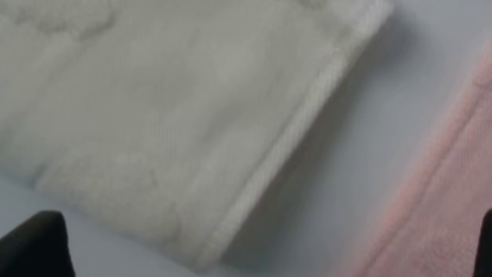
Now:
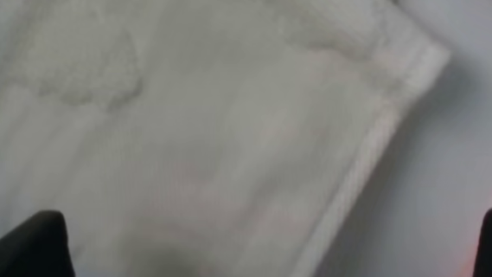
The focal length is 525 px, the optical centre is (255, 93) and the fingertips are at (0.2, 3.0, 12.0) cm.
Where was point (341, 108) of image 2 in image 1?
[296, 51]
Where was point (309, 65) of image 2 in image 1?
[270, 10]
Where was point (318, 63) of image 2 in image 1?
[278, 9]
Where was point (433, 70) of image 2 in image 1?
[378, 19]
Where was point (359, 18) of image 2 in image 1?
out of view
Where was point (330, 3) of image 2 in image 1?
out of view
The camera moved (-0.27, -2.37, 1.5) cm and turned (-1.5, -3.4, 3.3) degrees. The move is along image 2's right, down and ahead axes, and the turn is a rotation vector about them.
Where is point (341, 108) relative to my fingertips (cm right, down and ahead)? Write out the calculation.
Match in image 1: (296, 51)
Lens distortion: small
Without the rotation = (296, 51) rotated by (1.5, 3.4, -3.3) degrees = (325, 34)
Shift in y = 34 - 108 = -74 px
Pixels from centre = 34 - 93 = -59 px
Depth = (focal length * move down - pixels from centre * move ahead) / shift = (525 * (-2.37) - (-59) * 1.5) / (-74) = (-1244.25 - (-88.5)) / (-74) = -1155.75 / (-74) = 15.6 cm
Right of the camera = (x - centre x) * depth / focal length = (341 - 255) * 15.6 / 525 = 2.6 cm
Down from the camera = (y - centre y) * depth / focal length = (108 - 93) * 15.6 / 525 = 0.4 cm
From the fingertips = (right, down, depth) - fingertips = (2.6, 0.4, 15.6) - (0.2, 3.0, 12.0) = (2.4, -2.6, 3.6) cm
If I closed now, would that point be between the fingertips? no
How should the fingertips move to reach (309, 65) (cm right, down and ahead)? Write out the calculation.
Match in image 1: (270, 10)
Lens distortion: small
Without the rotation = (270, 10) rotated by (1.5, 3.4, -3.3) degrees = (296, -6)
Shift in y = -6 - 65 = -71 px
Pixels from centre = -6 - 93 = -99 px
Depth = (focal length * move down - pixels from centre * move ahead) / shift = (525 * (-2.37) - (-99) * 1.5) / (-71) = (-1244.25 - (-148.5)) / (-71) = -1095.75 / (-71) = 15.4 cm
Right of the camera = (x - centre x) * depth / focal length = (309 - 255) * 15.4 / 525 = 1.6 cm
Down from the camera = (y - centre y) * depth / focal length = (65 - 93) * 15.4 / 525 = -0.8 cm
From the fingertips = (right, down, depth) - fingertips = (1.6, -0.8, 15.4) - (0.2, 3.0, 12.0) = (1.4, -3.8, 3.4) cm
If I closed now, would that point be between the fingertips? no
